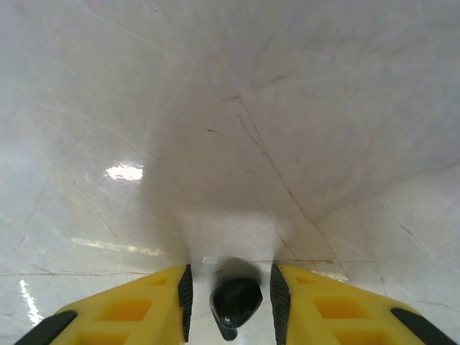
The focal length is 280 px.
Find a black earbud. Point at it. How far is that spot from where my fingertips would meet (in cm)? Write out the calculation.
Where the fingertips would meet: pixel (231, 280), depth ≈ 9.3 cm
Black earbud: pixel (236, 302), depth ≈ 8.7 cm
Ahead = object depth - fingertip depth = 8.7 - 9.3 = -0.6 cm
Right of the fingertips ≈ 0.1 cm
Down from the fingertips ≈ 0.5 cm
Straight-line distance = sqrt(ahead^2 + right^2 + down^2) = sqrt((-0.6)^2 + 0.1^2 + 0.5^2) = 0.8 cm
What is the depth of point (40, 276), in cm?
10.2
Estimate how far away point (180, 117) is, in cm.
6.7
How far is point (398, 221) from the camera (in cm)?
7.8
